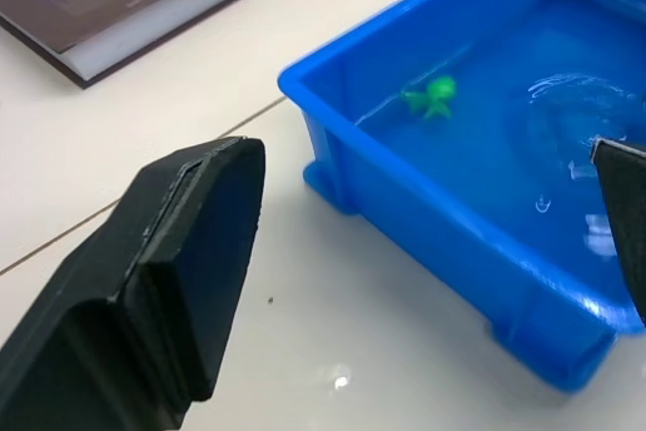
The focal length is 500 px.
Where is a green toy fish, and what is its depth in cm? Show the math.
Position in the image: (431, 100)
Edges: (410, 111), (454, 93)
Apparent size = √((454 − 410)² + (111 − 93)²) = 48 px
Physical size ≈ 3.1 cm
Depth = focal length × physical size ÷ apparent size = 500 × 3.1 ÷ 48 = 32.3 cm
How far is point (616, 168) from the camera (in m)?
0.089
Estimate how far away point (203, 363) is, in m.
0.066
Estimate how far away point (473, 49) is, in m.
0.344
